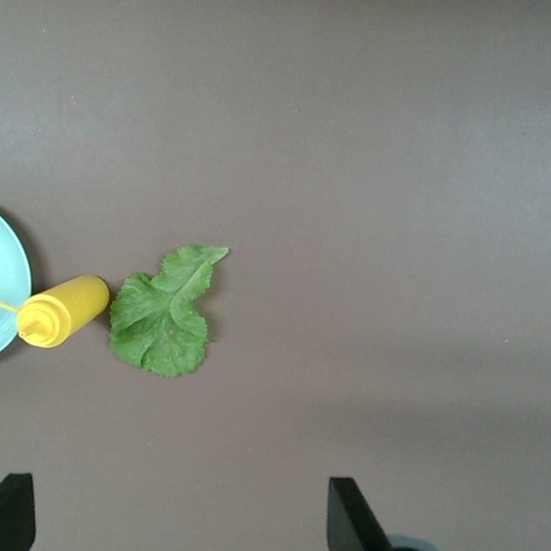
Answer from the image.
Q: Reading across the image the way English is read, which one comes earlier, the yellow bottle at (56, 311) or the lettuce leaf?
A: The yellow bottle
Q: Suppose the lettuce leaf and the yellow bottle at (56, 311) swapped spots. In the image, which side of the lettuce leaf would the yellow bottle at (56, 311) then be on: right or left?
A: Right
